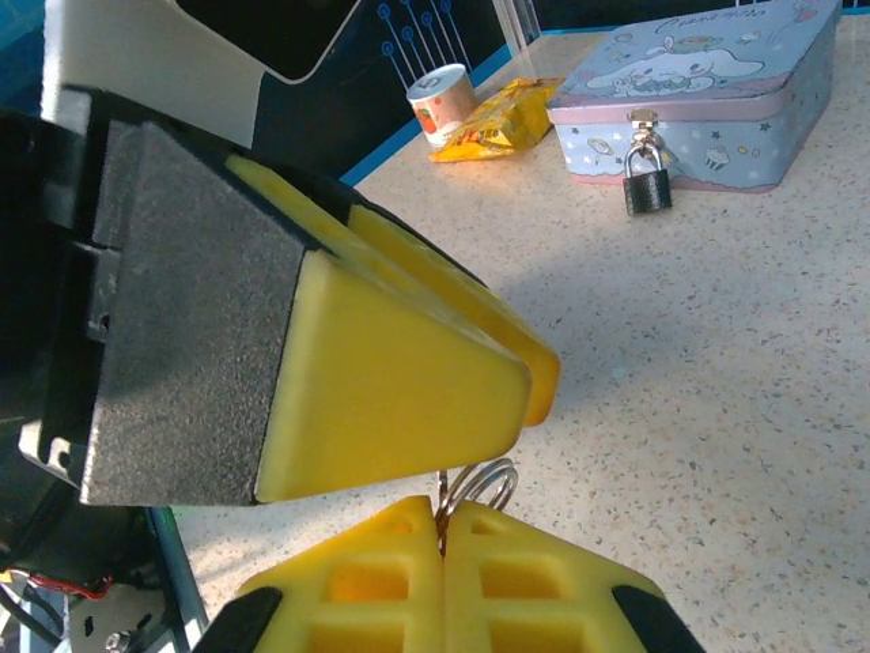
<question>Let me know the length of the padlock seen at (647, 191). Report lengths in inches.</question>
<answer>About 2.1 inches</answer>
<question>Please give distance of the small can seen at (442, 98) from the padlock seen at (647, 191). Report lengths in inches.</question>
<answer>About 11.7 inches</answer>
